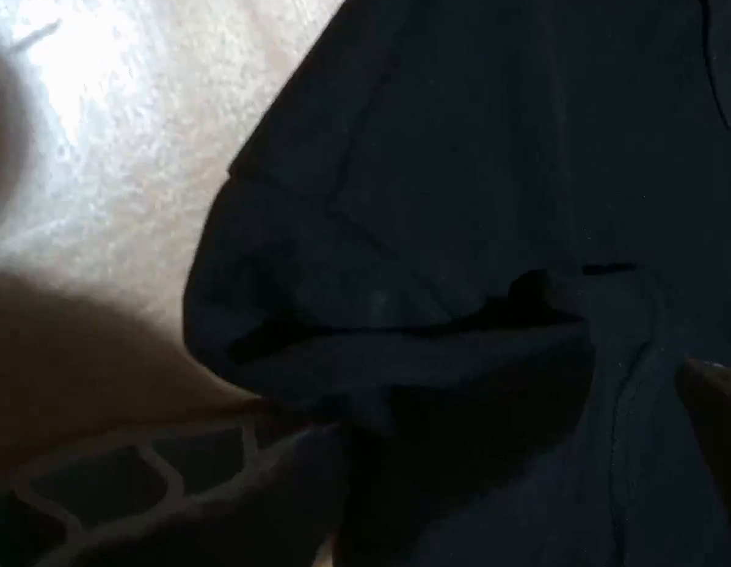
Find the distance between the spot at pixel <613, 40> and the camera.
Close to 13.0 centimetres.
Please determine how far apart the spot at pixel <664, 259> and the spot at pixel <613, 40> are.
That's roughly 7.0 centimetres.
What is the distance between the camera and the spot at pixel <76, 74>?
Close to 7.8 centimetres.
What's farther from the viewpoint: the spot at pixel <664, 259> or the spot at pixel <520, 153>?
The spot at pixel <664, 259> lies farther out.
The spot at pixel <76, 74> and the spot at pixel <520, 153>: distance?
Roughly 8.1 centimetres in a straight line.
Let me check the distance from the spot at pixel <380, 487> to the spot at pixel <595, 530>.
approx 8.6 centimetres
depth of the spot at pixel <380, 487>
About 11.7 centimetres from the camera.
